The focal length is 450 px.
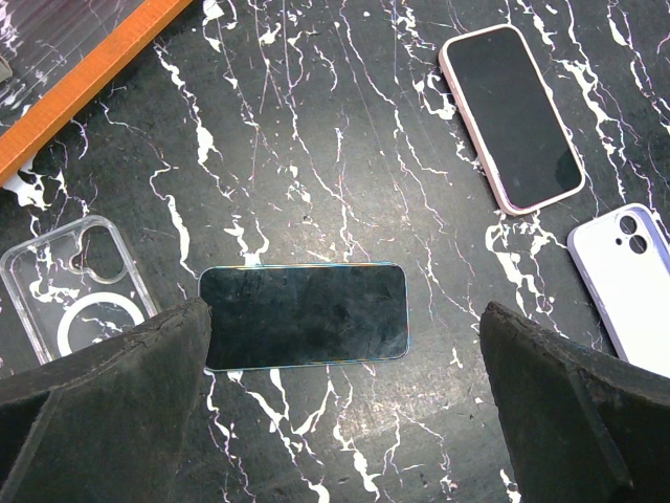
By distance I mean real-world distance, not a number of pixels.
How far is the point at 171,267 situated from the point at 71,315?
7.1 centimetres

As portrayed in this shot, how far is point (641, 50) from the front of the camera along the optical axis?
1.284ft

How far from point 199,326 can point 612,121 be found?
391 millimetres

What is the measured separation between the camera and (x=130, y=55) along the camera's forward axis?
31.9cm

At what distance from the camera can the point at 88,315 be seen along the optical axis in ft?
1.014

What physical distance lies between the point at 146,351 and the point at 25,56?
0.328 m

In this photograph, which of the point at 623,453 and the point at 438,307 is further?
the point at 438,307

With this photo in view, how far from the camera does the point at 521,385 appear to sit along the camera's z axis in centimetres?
11.1

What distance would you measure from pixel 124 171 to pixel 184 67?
0.297 ft

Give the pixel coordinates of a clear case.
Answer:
(72, 301)

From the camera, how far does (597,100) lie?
14.91 inches

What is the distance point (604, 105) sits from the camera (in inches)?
14.91

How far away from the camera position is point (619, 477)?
0.071 meters

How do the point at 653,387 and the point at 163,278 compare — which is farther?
the point at 163,278

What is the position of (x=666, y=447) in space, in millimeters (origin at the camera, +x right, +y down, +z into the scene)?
(46, 27, 60)

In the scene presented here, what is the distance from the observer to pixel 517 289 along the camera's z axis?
0.345 m

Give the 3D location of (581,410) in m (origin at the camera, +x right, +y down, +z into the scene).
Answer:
(0.046, 0.030, 0.082)

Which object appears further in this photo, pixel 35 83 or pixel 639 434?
pixel 35 83
